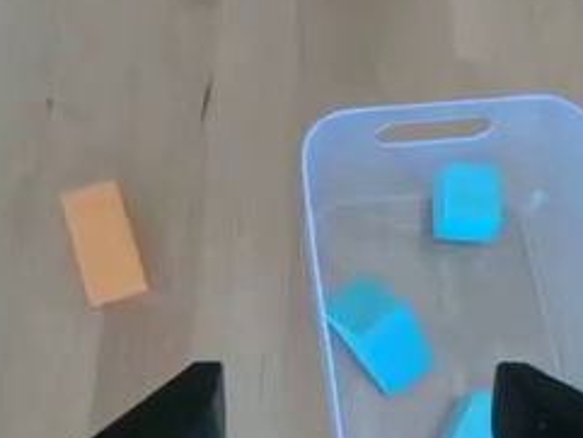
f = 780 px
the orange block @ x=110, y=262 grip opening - 3.0 centimetres
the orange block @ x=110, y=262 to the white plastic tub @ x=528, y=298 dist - 22.3 centimetres
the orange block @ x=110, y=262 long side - 6.4 centimetres
